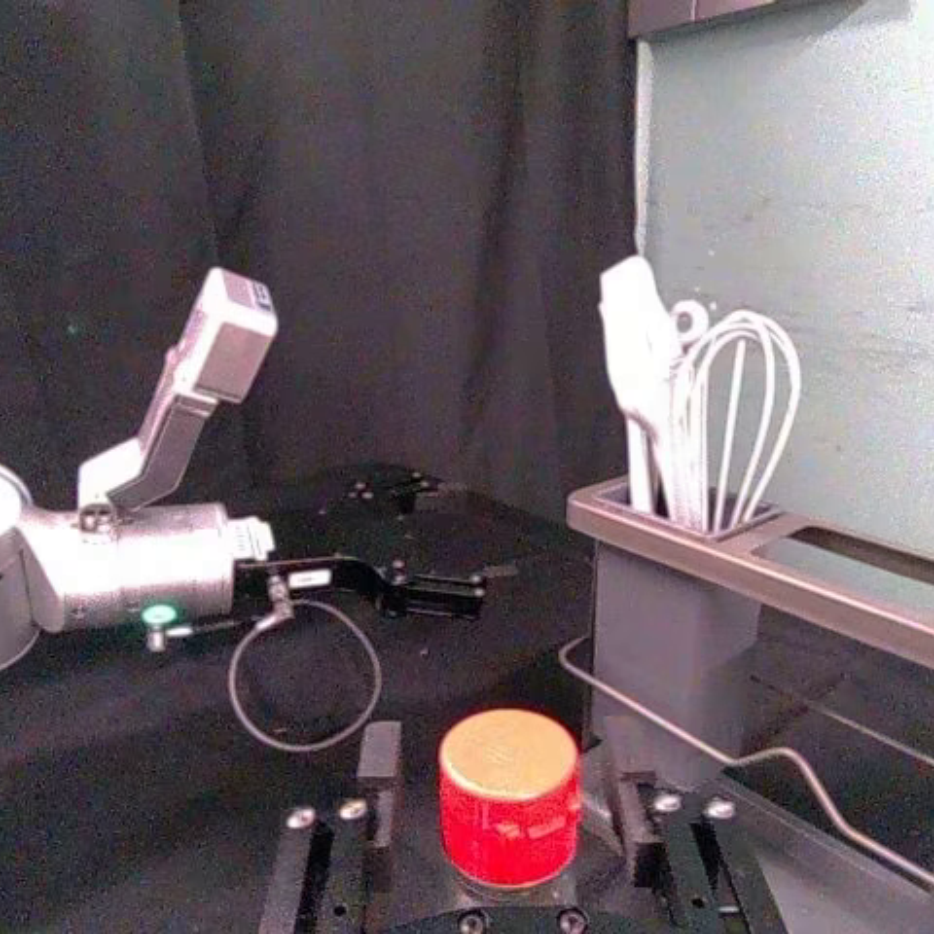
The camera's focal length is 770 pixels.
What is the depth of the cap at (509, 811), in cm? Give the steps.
Real size ≈ 2.9 cm
Edges: (509, 709), (509, 890)
Apparent size = 890 - 709 = 181 px
Distance from the camera = focal length × real size / apparent size = 770 × 2.9 / 181 = 12.3 cm
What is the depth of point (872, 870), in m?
0.322
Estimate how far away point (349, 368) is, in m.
0.867
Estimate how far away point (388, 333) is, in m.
0.874
